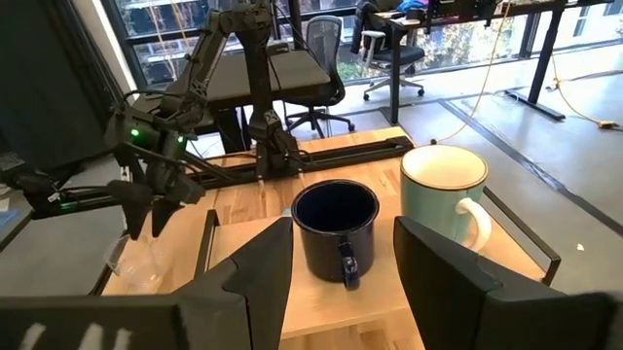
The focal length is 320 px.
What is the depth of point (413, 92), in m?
3.85
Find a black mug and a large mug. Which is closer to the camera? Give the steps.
Black mug: pixel (336, 204), depth ≈ 41.5 cm
Large mug: pixel (444, 171), depth ≈ 35.1 cm
Depths: 35.1 < 41.5
Answer: large mug
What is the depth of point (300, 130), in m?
3.17
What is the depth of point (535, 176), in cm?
227.2
